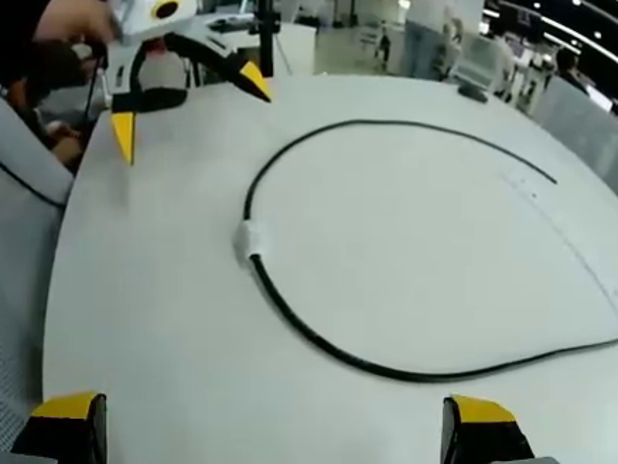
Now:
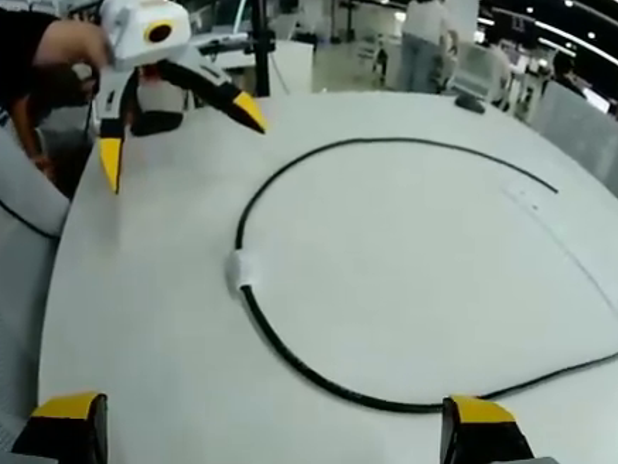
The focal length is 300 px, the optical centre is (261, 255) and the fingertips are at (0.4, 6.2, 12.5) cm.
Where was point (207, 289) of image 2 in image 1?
[215, 259]
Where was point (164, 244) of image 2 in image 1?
[172, 214]
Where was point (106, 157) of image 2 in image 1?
[119, 128]
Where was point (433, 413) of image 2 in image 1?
[437, 384]
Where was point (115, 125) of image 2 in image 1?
[125, 100]
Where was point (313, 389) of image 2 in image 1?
[323, 358]
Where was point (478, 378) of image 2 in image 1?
[476, 354]
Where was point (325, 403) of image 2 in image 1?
[334, 375]
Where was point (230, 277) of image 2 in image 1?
[239, 246]
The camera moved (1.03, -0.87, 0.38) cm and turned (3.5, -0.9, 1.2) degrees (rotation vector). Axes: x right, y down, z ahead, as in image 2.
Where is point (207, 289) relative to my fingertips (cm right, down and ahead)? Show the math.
Match in image 1: (215, 259)
Lens distortion: too large to triangulate
Depth ≈ 23.0 cm
Right of the camera = (x - centre x) × depth / focal length = (207 - 261) × 23.0 / 300 = -4.1 cm
Down from the camera = (y - centre y) × depth / focal length = (289 - 255) × 23.0 / 300 = 2.6 cm
From the fingertips = (right, down, depth) - fingertips = (-4.1, 2.6, 23.0) - (0.4, 6.2, 12.5) = (-4.5, -3.6, 10.5) cm
Between the fingers? no
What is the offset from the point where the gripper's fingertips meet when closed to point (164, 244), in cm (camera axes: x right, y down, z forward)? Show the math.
Match in image 1: (172, 214)
Lens distortion: small
Without the rotation = (172, 214) rotated by (-3.5, 0.9, -1.2) degrees = (177, 234)
Parallax in x = 177 - 164 = 13 px
Pixels from centre = 177 - 261 = -84 px
Depth = (focal length × move right - pixels from centre × move ahead) / parallax = (300 × 1.03 - (-84) × 0.38) / 13 = (309 - (-31.92)) / 13 = 340.92 / 13 = 26.2 cm
Right of the camera ≈ -8.7 cm
Down from the camera ≈ -1.0 cm
From the fingertips = (right, down, depth) - fingertips = (-8.7, -1.0, 26.2) - (0.4, 6.2, 12.5) = (-9.1, -7.2, 13.7) cm
Between the fingers? no
